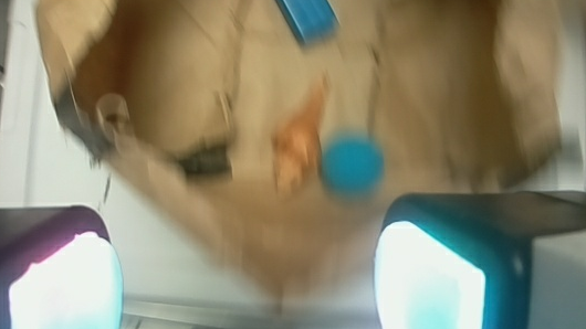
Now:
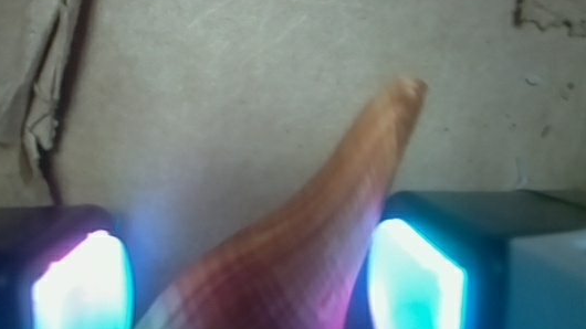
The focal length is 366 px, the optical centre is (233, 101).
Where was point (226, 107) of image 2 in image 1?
[274, 85]
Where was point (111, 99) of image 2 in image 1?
[246, 88]
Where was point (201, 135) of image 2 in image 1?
[269, 93]
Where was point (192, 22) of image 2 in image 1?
[262, 67]
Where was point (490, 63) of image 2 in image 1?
[335, 64]
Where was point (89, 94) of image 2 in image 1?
[240, 88]
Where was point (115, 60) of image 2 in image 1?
[245, 79]
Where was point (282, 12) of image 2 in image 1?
[283, 61]
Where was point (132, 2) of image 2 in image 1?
[247, 64]
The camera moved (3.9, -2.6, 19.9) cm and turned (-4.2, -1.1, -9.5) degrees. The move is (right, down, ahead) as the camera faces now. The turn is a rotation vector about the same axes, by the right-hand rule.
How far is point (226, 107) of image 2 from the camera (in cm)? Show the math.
In image 1: (274, 85)
Lens distortion: small
Without the rotation = (274, 85) rotated by (4.2, 1.1, 9.5) degrees = (286, 66)
Disparity in x = 286 - 226 = 60 px
Pixels from centre = 286 - 233 = 53 px
Depth = (focal length × move right - pixels from centre × move ahead) / disparity = (366 × 3.9 - 53 × 19.9) / 60 = (1427.4 - 1054.7) / 60 = 372.7 / 60 = 6.2 cm
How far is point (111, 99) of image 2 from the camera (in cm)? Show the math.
In image 1: (246, 88)
Lens distortion: small
Without the rotation = (246, 88) rotated by (4.2, 1.1, 9.5) degrees = (257, 64)
Disparity in x = 257 - 111 = 146 px
Pixels from centre = 257 - 233 = 24 px
Depth = (focal length × move right - pixels from centre × move ahead) / disparity = (366 × 3.9 - 24 × 19.9) / 146 = (1427.4 - 477.6) / 146 = 949.8 / 146 = 6.5 cm
